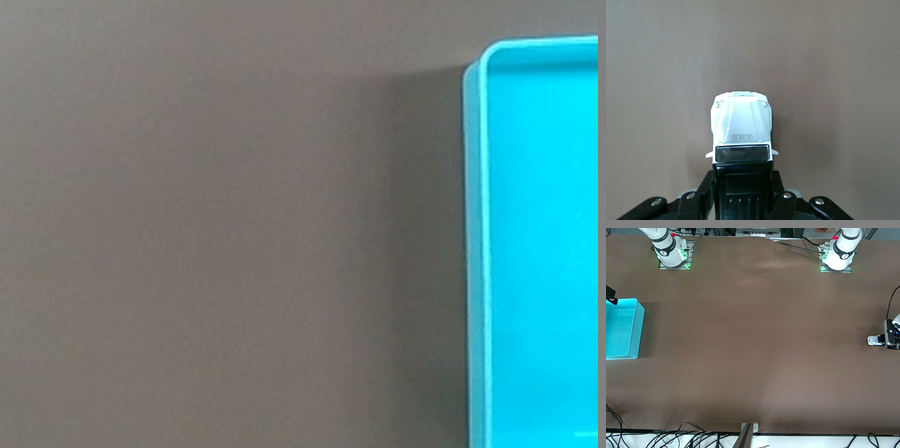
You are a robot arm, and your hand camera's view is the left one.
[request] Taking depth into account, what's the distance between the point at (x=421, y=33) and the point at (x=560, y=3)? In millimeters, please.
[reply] Approx. 95 mm
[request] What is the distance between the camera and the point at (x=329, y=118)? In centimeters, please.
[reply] Approx. 57.9 cm
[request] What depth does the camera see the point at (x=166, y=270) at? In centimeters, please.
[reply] Approx. 59.6 cm
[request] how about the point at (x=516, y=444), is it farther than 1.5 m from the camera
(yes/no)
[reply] No
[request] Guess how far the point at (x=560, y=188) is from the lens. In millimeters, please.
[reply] Approx. 586 mm
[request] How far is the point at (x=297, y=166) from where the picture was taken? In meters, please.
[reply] Approx. 0.584 m
